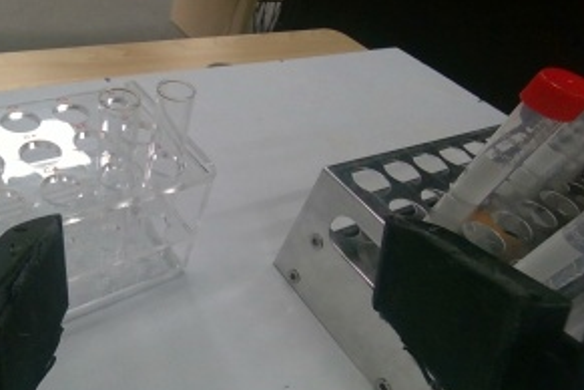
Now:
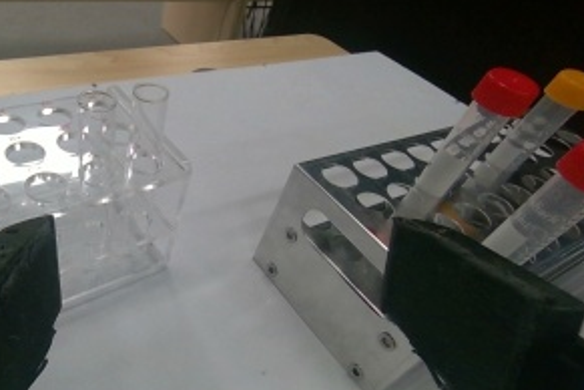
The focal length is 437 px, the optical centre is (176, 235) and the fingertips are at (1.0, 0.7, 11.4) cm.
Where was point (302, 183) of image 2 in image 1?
[330, 188]
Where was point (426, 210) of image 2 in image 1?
[461, 217]
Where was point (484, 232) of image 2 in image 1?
[528, 243]
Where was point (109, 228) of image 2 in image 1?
[125, 232]
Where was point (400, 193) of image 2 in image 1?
[431, 199]
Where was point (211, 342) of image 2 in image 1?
[231, 353]
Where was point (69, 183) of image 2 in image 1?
[85, 186]
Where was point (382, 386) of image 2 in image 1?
out of view
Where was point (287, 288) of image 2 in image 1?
[310, 296]
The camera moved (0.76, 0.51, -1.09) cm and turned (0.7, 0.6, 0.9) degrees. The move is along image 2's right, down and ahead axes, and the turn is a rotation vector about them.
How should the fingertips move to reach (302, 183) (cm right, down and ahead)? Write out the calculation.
Same point in image 1: (330, 188)
Lens distortion: small
With the camera's turn undone = (330, 188) rotated by (-0.7, -0.6, -0.9) degrees = (324, 191)
Shift in x = 324 - 302 = 22 px
Pixels from centre = 324 - 176 = 148 px
Depth = (focal length × move right - pixels from centre × move ahead) / shift = (437 × 0.76 - 148 × (-1.09)) / 22 = (332.12 - (-161.32)) / 22 = 493.44 / 22 = 22.4 cm
Right of the camera = (x - centre x) × depth / focal length = (302 - 176) × 22.4 / 437 = 6.5 cm
Down from the camera = (y - centre y) × depth / focal length = (183 - 235) × 22.4 / 437 = -2.7 cm
From the fingertips = (right, down, depth) - fingertips = (6.5, -2.7, 22.4) - (1.0, 0.7, 11.4) = (5.5, -3.4, 11.0) cm
Would closing now pinch that exact spot? no
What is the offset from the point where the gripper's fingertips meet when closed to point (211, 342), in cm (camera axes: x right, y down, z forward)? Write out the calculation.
Same point in image 1: (231, 353)
Lens distortion: small
With the camera's turn undone = (231, 353) rotated by (-0.7, -0.6, -0.9) degrees = (228, 358)
Shift in x = 228 - 211 = 17 px
Pixels from centre = 228 - 176 = 52 px
Depth = (focal length × move right - pixels from centre × move ahead) / shift = (437 × 0.76 - 52 × (-1.09)) / 17 = (332.12 - (-56.68)) / 17 = 388.8 / 17 = 22.9 cm
Right of the camera = (x - centre x) × depth / focal length = (211 - 176) × 22.9 / 437 = 1.8 cm
Down from the camera = (y - centre y) × depth / focal length = (342 - 235) × 22.9 / 437 = 5.6 cm
From the fingertips = (right, down, depth) - fingertips = (1.8, 5.6, 22.9) - (1.0, 0.7, 11.4) = (0.8, 4.9, 11.5) cm
Would closing now pinch that exact spot? no
